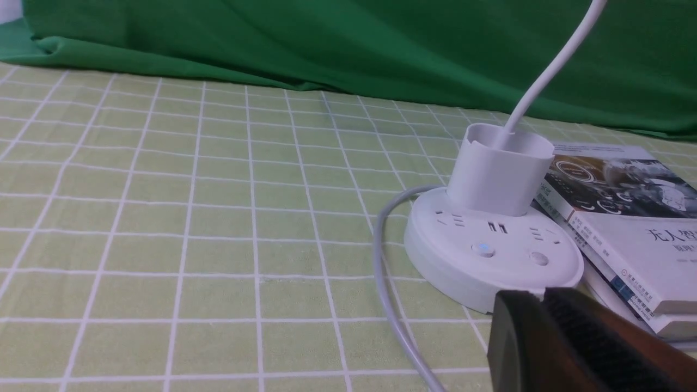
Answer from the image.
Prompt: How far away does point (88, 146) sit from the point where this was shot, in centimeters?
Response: 41.9 centimeters

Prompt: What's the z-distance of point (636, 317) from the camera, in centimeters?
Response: 36.0 centimeters

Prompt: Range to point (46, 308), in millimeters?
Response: 275 millimeters

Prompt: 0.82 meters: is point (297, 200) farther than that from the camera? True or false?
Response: false

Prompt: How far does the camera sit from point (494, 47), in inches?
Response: 25.2 inches

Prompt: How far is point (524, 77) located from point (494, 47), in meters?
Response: 0.065 meters

